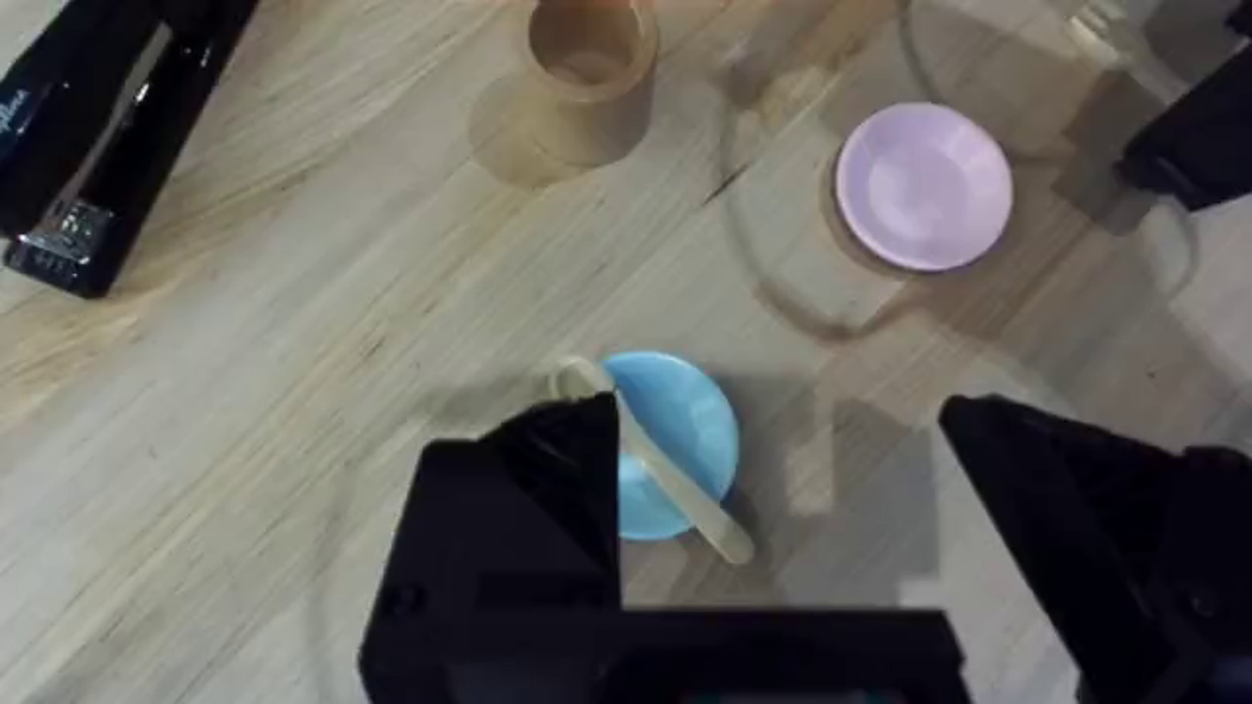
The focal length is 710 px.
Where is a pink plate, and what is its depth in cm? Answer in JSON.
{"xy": [924, 176], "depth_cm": 32.8}
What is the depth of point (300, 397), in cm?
30.9
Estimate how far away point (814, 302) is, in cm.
32.2
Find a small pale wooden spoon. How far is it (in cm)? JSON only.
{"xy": [580, 380], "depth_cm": 29.6}
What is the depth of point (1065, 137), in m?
0.339
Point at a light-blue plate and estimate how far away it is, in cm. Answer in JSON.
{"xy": [675, 399], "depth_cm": 30.6}
